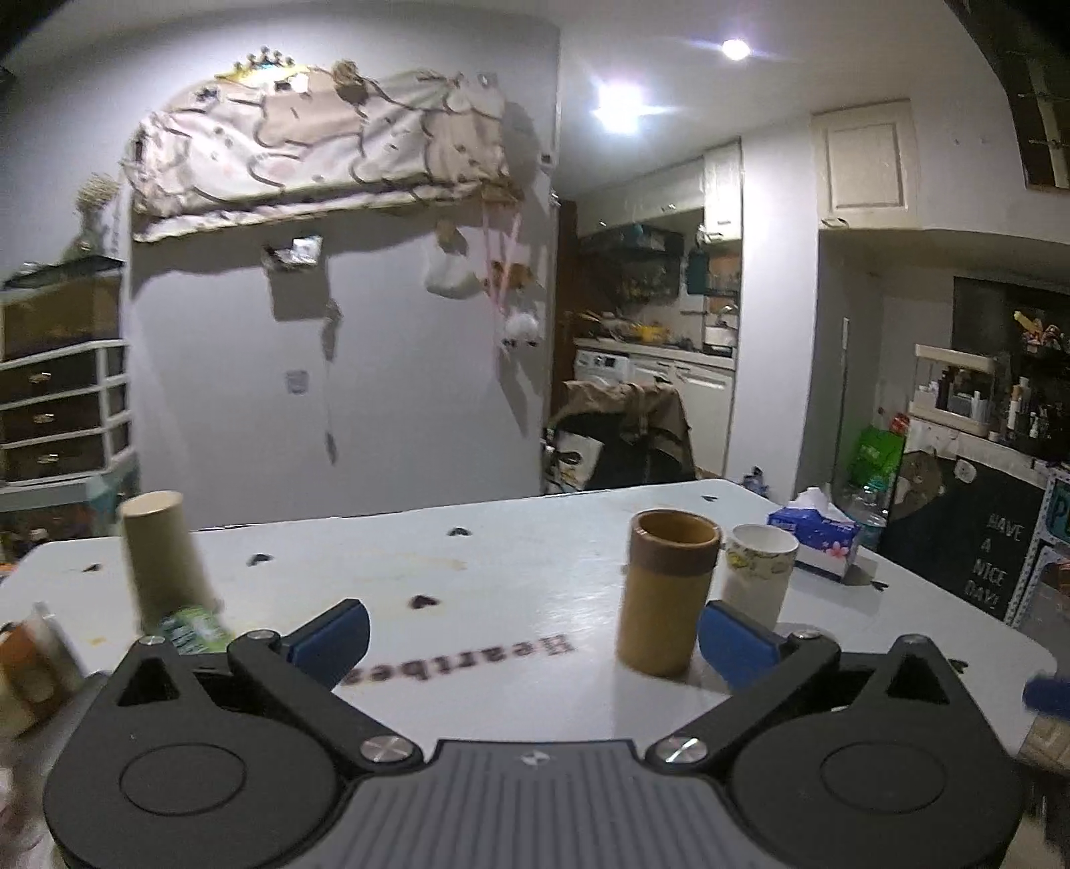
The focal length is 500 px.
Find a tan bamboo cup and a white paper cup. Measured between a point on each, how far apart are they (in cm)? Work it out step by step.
Tan bamboo cup: at (667, 589), depth ≈ 34.6 cm
White paper cup: at (760, 569), depth ≈ 36.5 cm
Gap across the image ≈ 8.3 cm
Depth gap = 36.5 - 34.6 = 1.9 cm
Total distance = √(gap across the image² + depth gap²) = √(8.3² + 1.9²) = 8.5 cm
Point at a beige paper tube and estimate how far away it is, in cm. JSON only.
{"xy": [164, 562], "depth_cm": 29.6}
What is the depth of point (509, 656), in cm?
39.2
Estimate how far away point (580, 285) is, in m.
3.381
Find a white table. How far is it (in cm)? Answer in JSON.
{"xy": [509, 589], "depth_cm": 49.6}
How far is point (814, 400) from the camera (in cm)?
164.4
